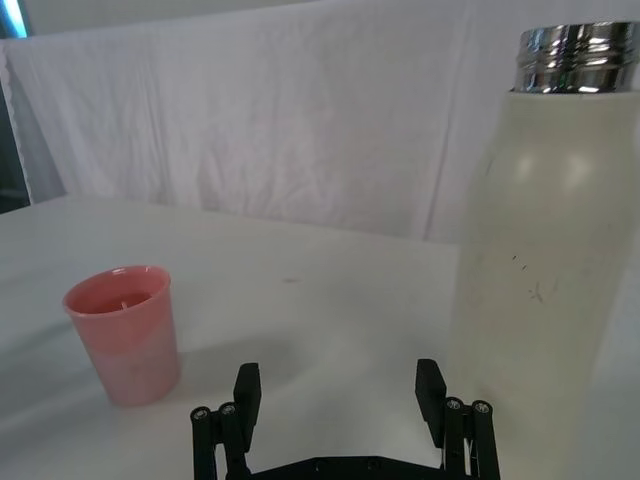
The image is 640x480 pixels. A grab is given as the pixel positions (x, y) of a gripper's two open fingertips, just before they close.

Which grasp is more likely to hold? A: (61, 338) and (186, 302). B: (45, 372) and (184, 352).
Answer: A

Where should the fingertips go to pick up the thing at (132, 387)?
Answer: [[56, 346], [191, 305]]

